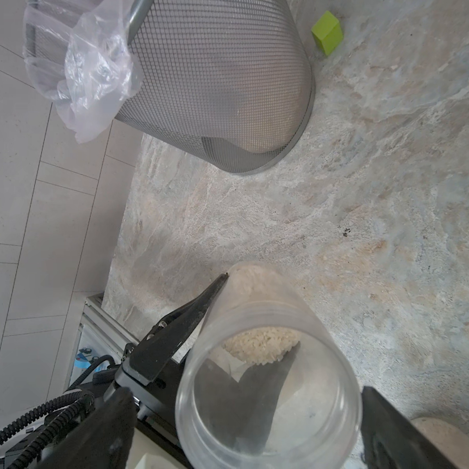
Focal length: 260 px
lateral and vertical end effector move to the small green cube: Right: 11.7 centimetres; up: 17.7 centimetres.
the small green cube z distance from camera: 37.0 centimetres.
